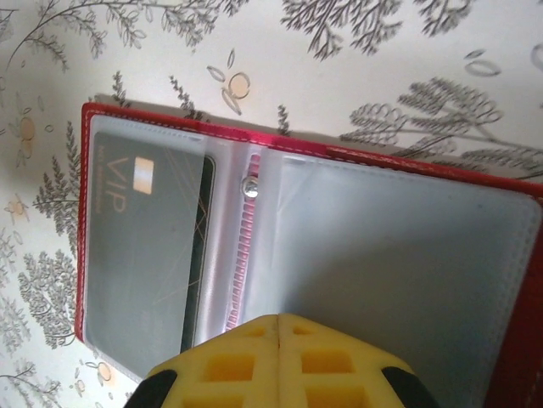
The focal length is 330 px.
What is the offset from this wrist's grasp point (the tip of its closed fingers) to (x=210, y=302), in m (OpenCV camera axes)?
(-0.022, -0.003, 0.015)

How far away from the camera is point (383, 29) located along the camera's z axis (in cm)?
7.7

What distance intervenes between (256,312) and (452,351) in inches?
2.12

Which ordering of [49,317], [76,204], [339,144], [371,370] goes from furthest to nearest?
[49,317], [76,204], [339,144], [371,370]

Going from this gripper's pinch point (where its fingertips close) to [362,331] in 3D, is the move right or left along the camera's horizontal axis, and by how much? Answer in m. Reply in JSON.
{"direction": "right", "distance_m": 0.022}

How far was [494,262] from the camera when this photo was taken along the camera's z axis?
70mm

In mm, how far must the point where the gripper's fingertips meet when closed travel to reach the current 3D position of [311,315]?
10

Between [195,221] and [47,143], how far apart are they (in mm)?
99

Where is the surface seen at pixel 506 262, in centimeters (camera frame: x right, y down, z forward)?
(4.9, 1.2, 6.9)

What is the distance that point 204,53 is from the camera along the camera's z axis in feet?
0.34

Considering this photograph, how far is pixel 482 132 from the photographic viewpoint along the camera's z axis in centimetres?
7.0

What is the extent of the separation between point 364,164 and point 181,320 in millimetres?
82

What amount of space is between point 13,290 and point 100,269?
0.316 feet

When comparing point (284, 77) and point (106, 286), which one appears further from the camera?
point (106, 286)

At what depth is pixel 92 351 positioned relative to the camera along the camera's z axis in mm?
156

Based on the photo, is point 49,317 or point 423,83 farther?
point 49,317

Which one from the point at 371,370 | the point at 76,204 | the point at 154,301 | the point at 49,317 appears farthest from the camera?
the point at 49,317

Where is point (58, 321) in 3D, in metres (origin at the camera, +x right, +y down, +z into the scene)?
(-0.111, 0.061, 0.168)

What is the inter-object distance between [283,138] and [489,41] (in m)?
0.05

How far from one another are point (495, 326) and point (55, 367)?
206 mm

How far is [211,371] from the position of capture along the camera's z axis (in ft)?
0.23

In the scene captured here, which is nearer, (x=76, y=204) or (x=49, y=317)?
(x=76, y=204)

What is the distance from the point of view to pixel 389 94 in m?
0.08

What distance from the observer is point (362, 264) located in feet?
0.28

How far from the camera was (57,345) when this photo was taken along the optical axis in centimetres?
17.3

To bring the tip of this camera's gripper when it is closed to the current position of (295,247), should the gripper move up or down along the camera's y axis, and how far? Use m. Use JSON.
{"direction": "up", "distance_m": 0.023}

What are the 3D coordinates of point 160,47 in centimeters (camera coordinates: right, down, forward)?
(-3.8, -5.3, 11.1)
